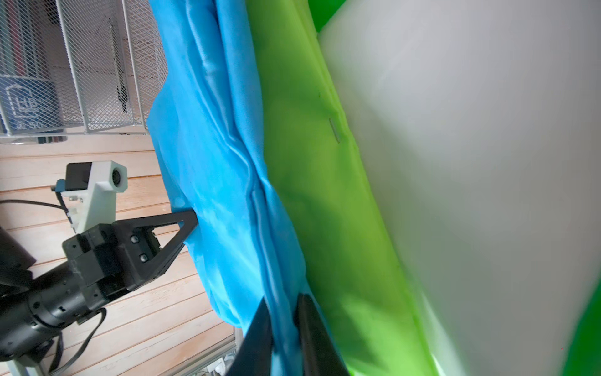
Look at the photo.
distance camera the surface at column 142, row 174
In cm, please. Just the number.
45.2

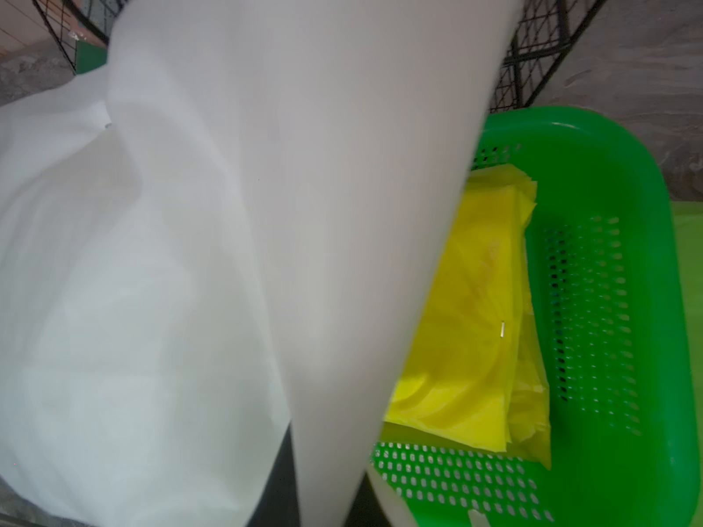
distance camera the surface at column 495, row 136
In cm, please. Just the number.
21.8

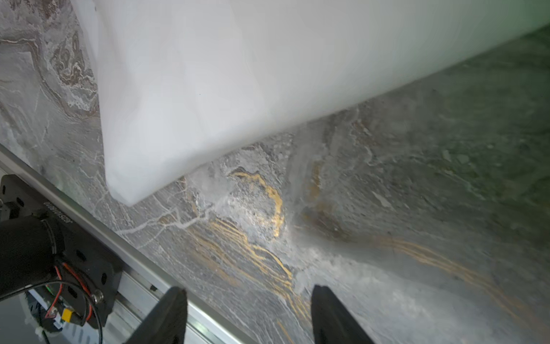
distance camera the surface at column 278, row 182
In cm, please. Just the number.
16.5

